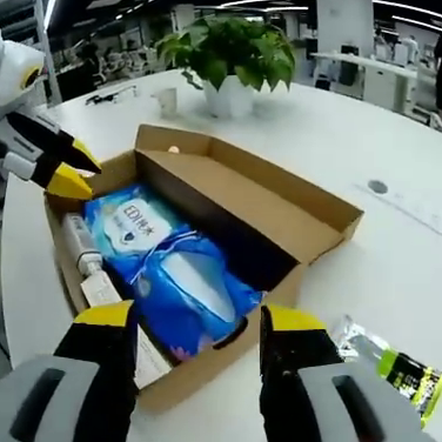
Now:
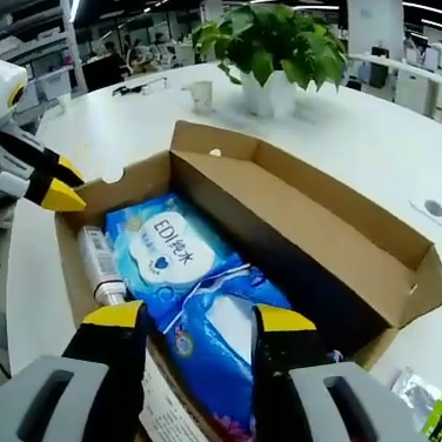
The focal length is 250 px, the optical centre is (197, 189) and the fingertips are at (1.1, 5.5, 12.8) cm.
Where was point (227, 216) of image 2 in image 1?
[182, 199]
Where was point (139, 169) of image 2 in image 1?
[110, 166]
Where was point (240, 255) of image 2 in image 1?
[189, 225]
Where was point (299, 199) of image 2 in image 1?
[245, 183]
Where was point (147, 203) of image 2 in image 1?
[118, 193]
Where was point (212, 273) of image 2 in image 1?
[167, 238]
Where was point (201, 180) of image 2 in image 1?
[162, 172]
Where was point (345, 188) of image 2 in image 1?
[284, 173]
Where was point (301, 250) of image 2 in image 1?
[240, 220]
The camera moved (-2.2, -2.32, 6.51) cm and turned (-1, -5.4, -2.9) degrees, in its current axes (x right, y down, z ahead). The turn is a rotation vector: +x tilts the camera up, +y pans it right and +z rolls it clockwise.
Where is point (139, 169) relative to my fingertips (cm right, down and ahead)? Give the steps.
Match in image 1: (110, 166)
Lens distortion: too large to triangulate
Depth by eye ~ 28.9 cm
Right of the camera = (x - centre x) * depth / focal length = (139 - 197) * 28.9 / 250 = -6.7 cm
Down from the camera = (y - centre y) * depth / focal length = (169 - 189) * 28.9 / 250 = -2.3 cm
From the fingertips = (right, down, depth) - fingertips = (-6.7, -2.3, 28.9) - (1.1, 5.5, 12.8) = (-7.8, -7.8, 16.1) cm
Is that point where the fingertips would close? no
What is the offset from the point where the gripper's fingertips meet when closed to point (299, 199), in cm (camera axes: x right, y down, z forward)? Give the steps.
Match in image 1: (245, 183)
Lens distortion: too large to triangulate
Depth by eye ~ 28.3 cm
Right of the camera ~ 12.3 cm
Down from the camera ~ 1.2 cm
From the fingertips = (right, down, depth) - fingertips = (12.3, 1.2, 28.3) - (1.1, 5.5, 12.8) = (11.2, -4.3, 15.5) cm
Is that point where the fingertips would close? no
